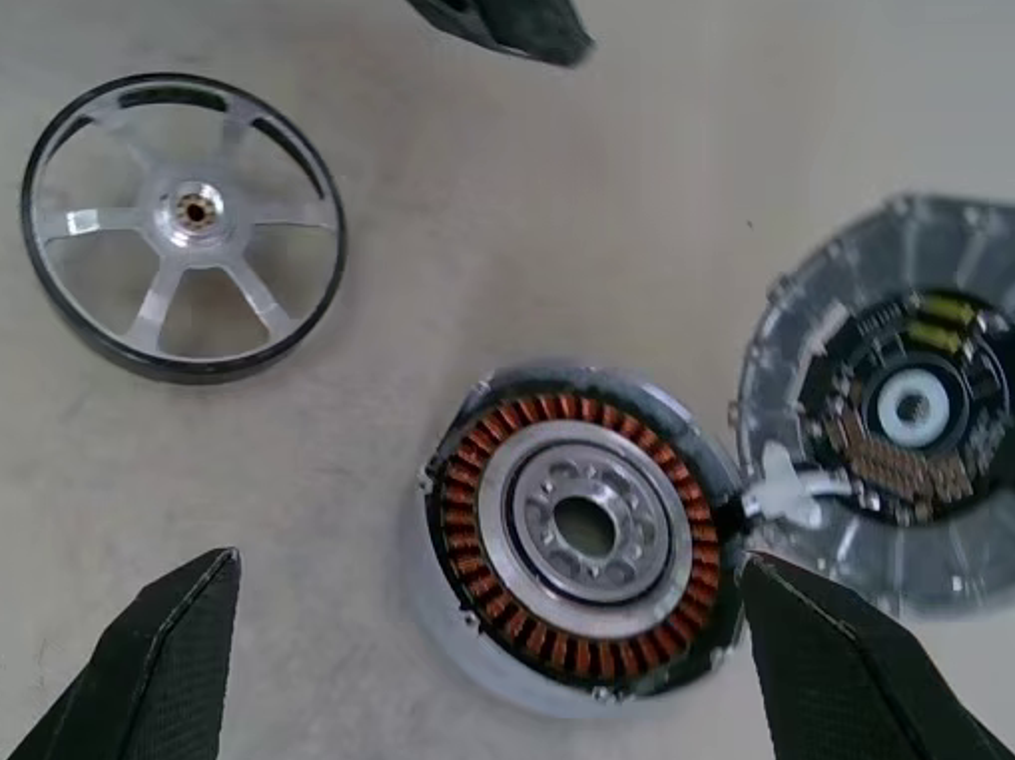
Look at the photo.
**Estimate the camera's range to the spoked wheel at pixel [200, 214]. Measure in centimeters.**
21.3 cm, roughly.

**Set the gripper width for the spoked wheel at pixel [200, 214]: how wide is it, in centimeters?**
About 8.6 cm, judging by the image.

